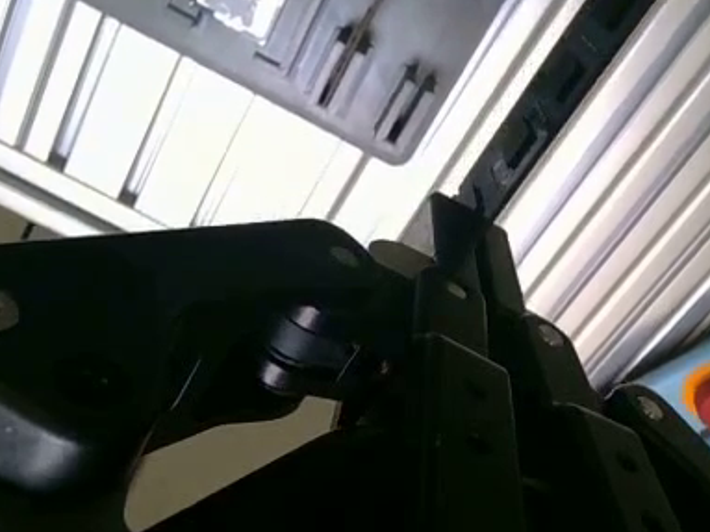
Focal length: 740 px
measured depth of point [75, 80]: 37.6 centimeters
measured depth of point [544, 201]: 37.8 centimeters
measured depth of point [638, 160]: 36.1 centimeters
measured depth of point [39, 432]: 6.7 centimeters
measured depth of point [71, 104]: 38.2 centimeters
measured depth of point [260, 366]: 10.5 centimeters
